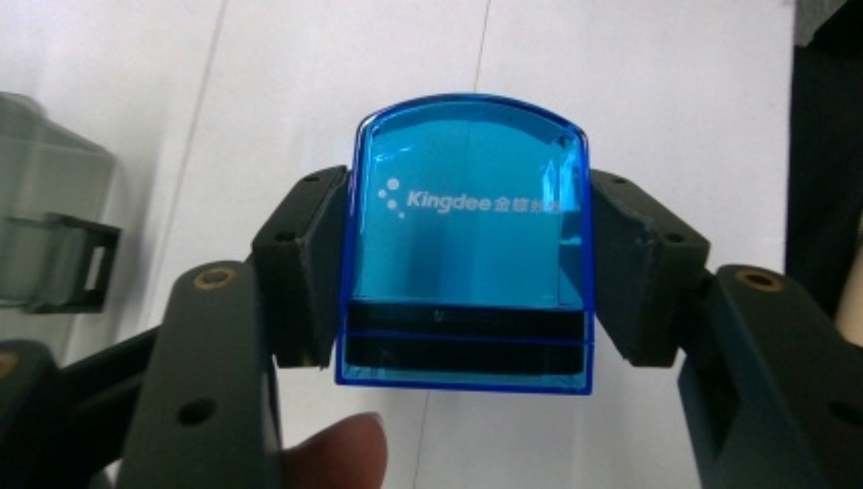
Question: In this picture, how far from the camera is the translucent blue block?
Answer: approximately 8.3 centimetres

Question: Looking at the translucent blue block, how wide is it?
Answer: approximately 4.7 centimetres

